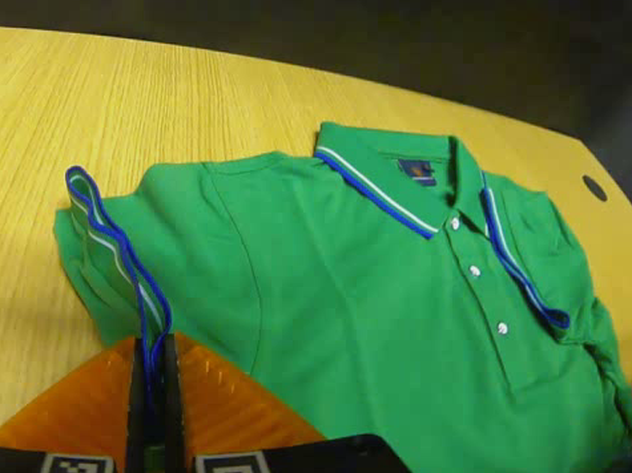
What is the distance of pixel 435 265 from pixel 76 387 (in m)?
0.218

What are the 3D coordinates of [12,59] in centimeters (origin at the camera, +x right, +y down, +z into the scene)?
(-22.5, -15.3, 23.5)

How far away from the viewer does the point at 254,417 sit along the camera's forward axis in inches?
4.05

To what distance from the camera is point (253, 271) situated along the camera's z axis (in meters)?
0.207

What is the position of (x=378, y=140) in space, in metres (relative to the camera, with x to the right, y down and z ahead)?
(0.054, -0.085, 0.338)

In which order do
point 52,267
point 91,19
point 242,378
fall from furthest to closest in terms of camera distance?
point 91,19 → point 52,267 → point 242,378

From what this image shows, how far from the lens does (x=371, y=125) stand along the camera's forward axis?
0.366 meters

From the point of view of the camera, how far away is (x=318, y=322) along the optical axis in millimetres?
205

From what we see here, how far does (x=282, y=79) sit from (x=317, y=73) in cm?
5.2

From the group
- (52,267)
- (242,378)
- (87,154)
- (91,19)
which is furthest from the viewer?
(91,19)

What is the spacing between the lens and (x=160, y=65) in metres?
0.302

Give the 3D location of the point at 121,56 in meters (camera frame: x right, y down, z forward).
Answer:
(-0.152, -0.168, 0.291)

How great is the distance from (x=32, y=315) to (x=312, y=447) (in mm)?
134

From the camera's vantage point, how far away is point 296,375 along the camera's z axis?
181mm

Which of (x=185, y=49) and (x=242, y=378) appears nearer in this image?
(x=242, y=378)

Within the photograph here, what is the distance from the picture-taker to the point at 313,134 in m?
0.318

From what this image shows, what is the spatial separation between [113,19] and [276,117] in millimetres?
175

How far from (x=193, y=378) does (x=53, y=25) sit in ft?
1.147

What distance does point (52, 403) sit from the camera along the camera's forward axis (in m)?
0.090

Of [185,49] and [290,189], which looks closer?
[290,189]

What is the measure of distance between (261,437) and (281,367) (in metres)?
0.089

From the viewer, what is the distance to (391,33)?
1.250 ft

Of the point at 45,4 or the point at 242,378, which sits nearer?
the point at 242,378
